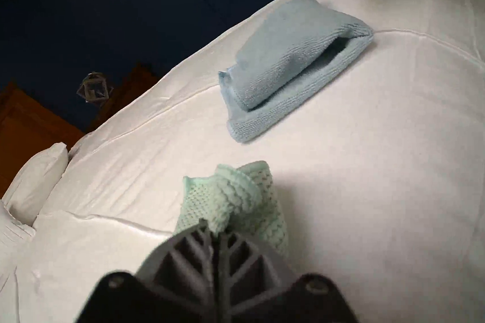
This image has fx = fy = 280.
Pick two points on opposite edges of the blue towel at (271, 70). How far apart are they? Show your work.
Physical size ≈ 13.9 cm
Edges: (227, 108), (341, 12)
Size in the image = √((341 - 227)² + (108 - 12)²) = 149 px
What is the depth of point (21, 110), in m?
1.68
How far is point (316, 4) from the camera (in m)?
0.27
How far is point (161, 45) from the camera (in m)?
1.66
